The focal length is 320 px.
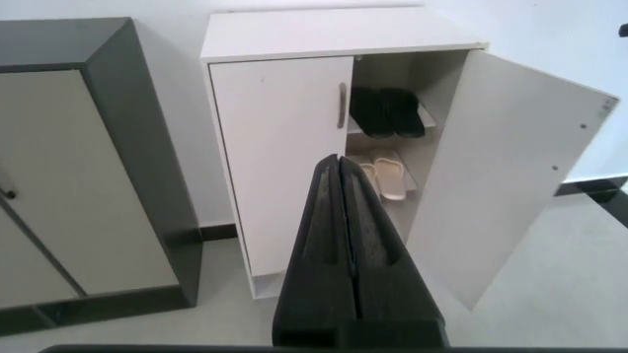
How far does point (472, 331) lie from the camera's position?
38.15 inches

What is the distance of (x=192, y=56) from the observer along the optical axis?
0.778 meters

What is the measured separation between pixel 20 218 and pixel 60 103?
312 millimetres

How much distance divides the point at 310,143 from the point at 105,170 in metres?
0.399

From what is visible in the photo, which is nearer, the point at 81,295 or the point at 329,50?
the point at 329,50

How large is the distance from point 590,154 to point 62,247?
1794 mm

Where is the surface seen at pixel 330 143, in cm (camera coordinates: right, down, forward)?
(3.2, -6.8, 67.4)

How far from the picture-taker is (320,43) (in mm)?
576

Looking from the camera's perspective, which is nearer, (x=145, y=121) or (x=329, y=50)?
(x=329, y=50)

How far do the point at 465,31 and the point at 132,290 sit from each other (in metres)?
1.009

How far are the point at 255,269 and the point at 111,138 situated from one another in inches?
20.00

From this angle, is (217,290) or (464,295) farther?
(217,290)

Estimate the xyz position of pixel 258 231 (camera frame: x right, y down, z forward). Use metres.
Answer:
(-0.141, 0.137, 0.811)

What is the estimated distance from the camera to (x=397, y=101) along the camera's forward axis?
2.586 feet

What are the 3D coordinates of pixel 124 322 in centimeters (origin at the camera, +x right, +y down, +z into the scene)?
(-56.0, 43.4, 94.8)

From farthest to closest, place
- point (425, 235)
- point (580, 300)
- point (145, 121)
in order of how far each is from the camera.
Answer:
point (580, 300), point (425, 235), point (145, 121)

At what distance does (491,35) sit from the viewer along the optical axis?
903mm

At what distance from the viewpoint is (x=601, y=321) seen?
1010mm

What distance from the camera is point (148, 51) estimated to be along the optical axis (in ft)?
2.484

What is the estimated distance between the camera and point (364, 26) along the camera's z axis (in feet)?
2.148

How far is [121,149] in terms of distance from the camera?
0.603m

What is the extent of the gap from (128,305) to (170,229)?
1.016ft

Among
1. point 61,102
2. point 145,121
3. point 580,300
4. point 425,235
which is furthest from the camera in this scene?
point 580,300
